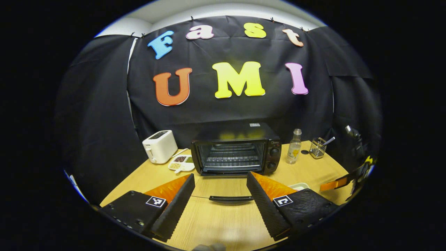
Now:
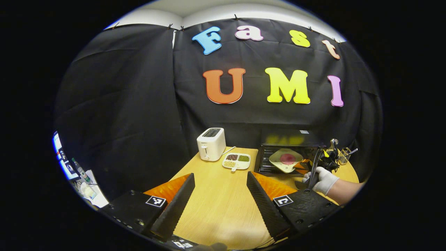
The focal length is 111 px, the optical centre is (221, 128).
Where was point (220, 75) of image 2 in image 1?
[168, 78]
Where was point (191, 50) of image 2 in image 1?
[146, 56]
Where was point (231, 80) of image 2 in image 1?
[178, 81]
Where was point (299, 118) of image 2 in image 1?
[254, 112]
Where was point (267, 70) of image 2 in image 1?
[214, 66]
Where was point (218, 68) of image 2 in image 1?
[167, 70]
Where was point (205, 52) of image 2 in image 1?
[157, 56]
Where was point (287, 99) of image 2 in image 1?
[238, 93]
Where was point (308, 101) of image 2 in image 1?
[262, 93]
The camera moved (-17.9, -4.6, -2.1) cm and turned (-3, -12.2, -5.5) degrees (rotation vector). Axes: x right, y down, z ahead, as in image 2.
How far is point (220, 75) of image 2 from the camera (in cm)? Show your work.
In image 1: (168, 78)
Lens distortion: too large to triangulate
Estimated depth ≈ 69.4 cm
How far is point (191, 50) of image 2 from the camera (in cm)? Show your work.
In image 1: (146, 56)
Lens distortion: too large to triangulate
Estimated depth ≈ 64.7 cm
